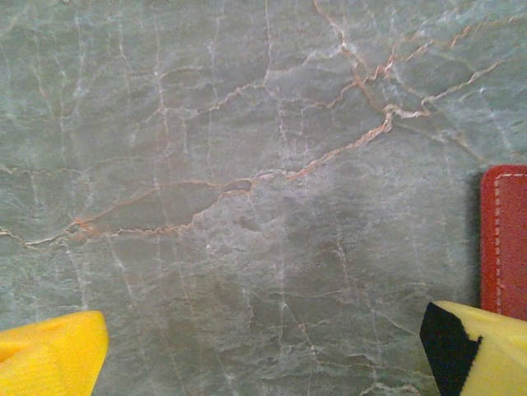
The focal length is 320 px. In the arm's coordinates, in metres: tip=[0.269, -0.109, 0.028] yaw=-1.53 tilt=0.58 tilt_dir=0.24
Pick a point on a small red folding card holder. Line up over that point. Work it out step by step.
Small red folding card holder: pixel (504, 183)
Spot straight below the gripper: (271, 304)
Offset right in the picture ≈ 0.075 m
Offset up in the picture ≈ 0.039 m
Picture right, in the arm's axes = (cos(yaw), sin(yaw)) = (cos(-1.53), sin(-1.53)) = (0.041, -0.999)
Picture up, in the arm's axes = (-sin(yaw), cos(yaw)) = (0.999, 0.041)
Move = offset right * picture right + offset up * picture up = 0.075 * (0.041, -0.999) + 0.039 * (0.999, 0.041) = (0.042, -0.073) m
Target = tip + move = (0.269, -0.109) + (0.042, -0.073) = (0.311, -0.182) m
Length of the move = sqrt(0.042^2 + (-0.073)^2) = 0.084 m
Lined up before moving (within 0.02 m)? 0.084 >= 0.02, so no
